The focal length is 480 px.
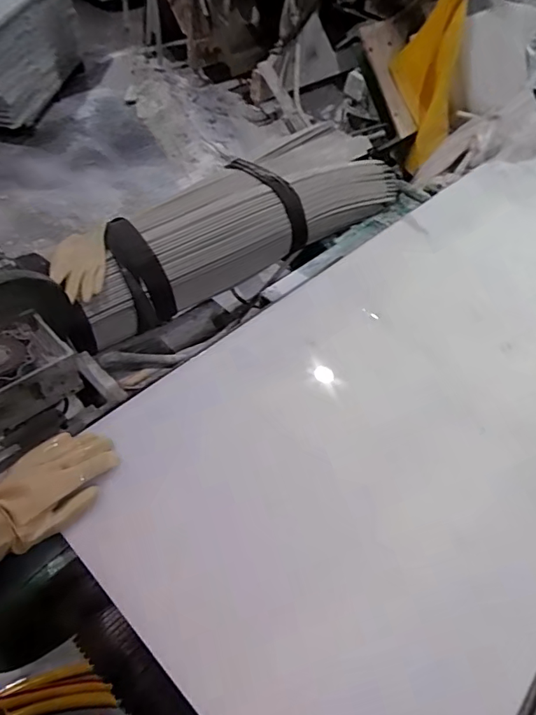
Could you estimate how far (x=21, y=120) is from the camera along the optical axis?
7.737 feet

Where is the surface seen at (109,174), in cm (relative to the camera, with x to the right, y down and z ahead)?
(-76.5, -88.5, 230.3)

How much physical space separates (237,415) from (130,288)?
16.36 inches

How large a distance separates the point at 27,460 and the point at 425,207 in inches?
37.35

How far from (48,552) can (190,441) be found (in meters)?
0.232

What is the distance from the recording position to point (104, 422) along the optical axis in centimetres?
69.0

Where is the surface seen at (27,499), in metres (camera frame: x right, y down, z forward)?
(-0.286, 0.169, 0.565)

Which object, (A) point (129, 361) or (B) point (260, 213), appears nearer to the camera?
(A) point (129, 361)

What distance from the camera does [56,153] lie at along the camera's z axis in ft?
7.730

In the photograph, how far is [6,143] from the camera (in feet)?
7.838

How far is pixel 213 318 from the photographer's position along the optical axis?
4.414 ft

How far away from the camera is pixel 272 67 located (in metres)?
2.521

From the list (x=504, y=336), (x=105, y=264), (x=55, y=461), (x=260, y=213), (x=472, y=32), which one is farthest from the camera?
(x=472, y=32)

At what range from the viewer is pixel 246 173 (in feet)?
3.825

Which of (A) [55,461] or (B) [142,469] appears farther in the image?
(B) [142,469]

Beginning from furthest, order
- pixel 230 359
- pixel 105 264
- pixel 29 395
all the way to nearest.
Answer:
1. pixel 105 264
2. pixel 230 359
3. pixel 29 395

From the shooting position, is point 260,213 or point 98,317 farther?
point 260,213

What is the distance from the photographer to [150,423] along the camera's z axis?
70.8 centimetres

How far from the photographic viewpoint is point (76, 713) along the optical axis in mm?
1066

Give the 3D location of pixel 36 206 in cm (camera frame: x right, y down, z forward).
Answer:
(-101.9, -66.6, 209.6)

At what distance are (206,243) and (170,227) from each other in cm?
8.5

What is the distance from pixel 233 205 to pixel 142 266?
0.259 meters

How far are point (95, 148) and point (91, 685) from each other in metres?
2.380
